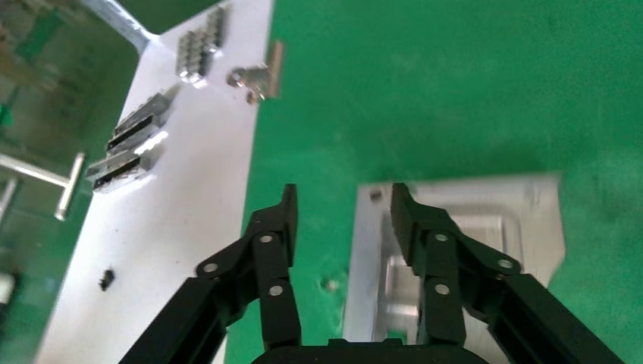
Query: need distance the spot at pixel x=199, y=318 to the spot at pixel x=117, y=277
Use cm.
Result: About 53.6cm apart.
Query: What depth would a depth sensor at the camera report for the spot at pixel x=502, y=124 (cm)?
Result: About 21.0cm from the camera.
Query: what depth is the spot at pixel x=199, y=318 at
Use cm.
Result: Depth: 9.2cm.
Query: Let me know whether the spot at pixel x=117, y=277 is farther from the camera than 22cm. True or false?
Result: True
